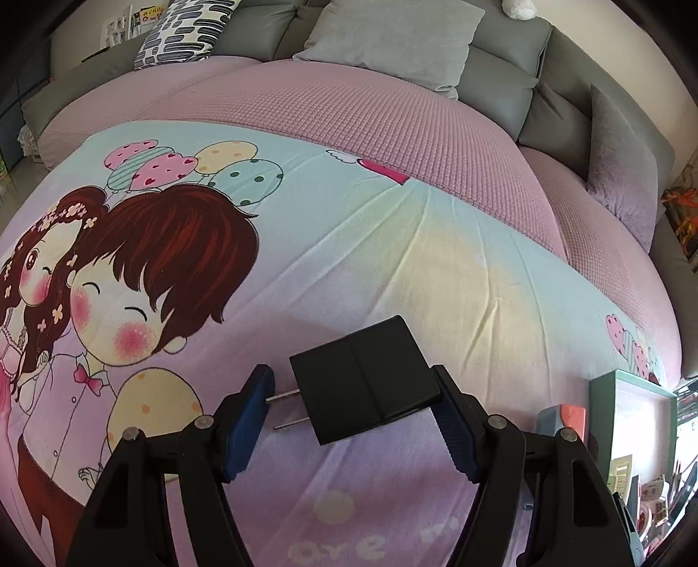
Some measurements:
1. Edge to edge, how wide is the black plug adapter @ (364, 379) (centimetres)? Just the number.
4.9
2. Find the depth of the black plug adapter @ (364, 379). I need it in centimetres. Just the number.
9.5
